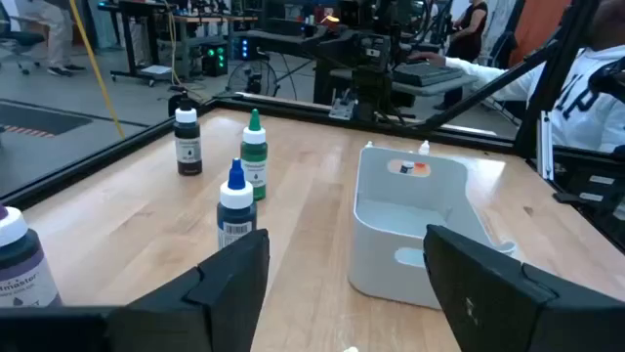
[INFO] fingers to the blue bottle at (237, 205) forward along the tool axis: 14.4 centimetres
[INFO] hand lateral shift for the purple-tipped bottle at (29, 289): left: 21.0 centimetres
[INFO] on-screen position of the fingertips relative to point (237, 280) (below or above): above
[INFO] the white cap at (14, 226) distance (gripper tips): 22.6 centimetres
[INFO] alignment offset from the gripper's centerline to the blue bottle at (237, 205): left: 7.5 centimetres, then down: 5.5 centimetres
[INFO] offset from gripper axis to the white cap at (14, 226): left: 20.6 centimetres, then down: 4.3 centimetres
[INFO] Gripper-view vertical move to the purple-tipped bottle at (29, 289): down
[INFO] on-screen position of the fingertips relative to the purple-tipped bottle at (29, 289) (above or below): above
